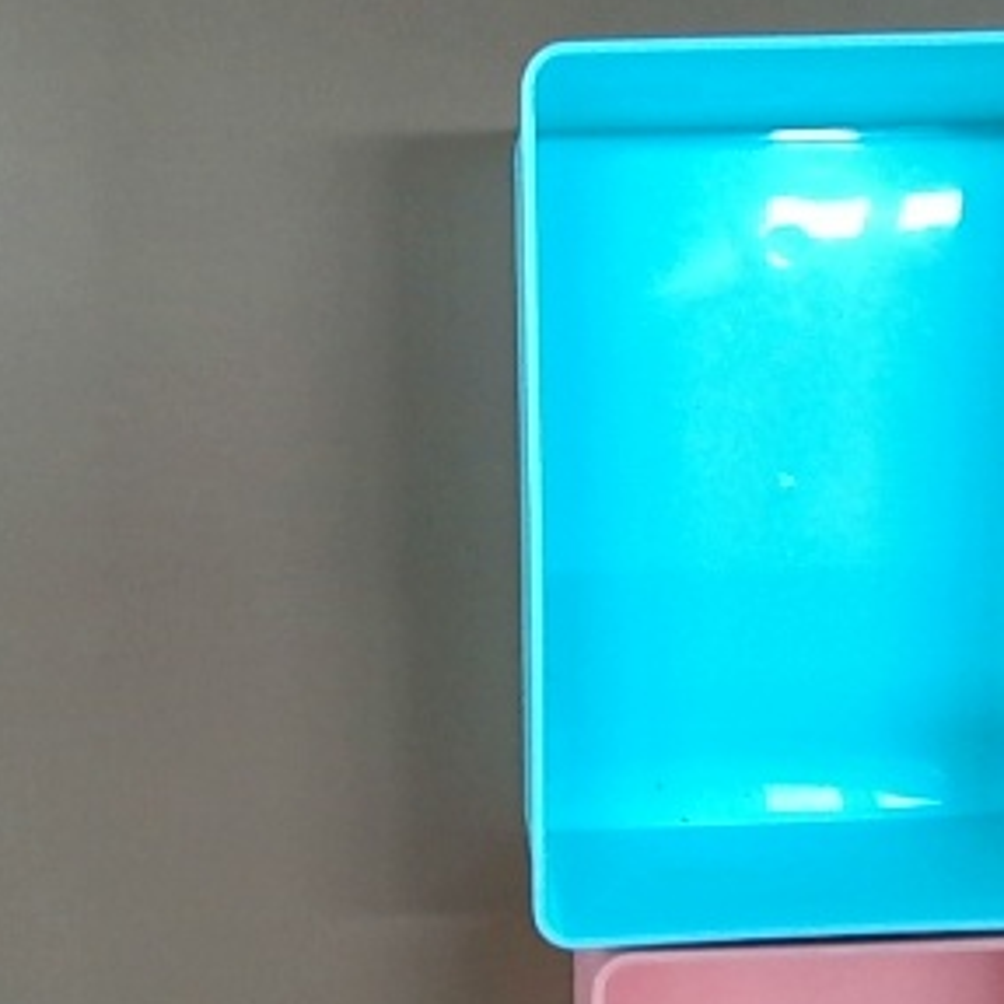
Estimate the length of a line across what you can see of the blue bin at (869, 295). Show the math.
Physical span ~ 32.2 cm
Edge pixels: (867, 35), (883, 931)
Span in the image = sqrt((883 - 867)**2 + (931 - 35)**2) = 896 px
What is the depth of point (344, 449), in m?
0.570
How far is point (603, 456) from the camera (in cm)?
57.2
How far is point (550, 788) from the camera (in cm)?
59.1
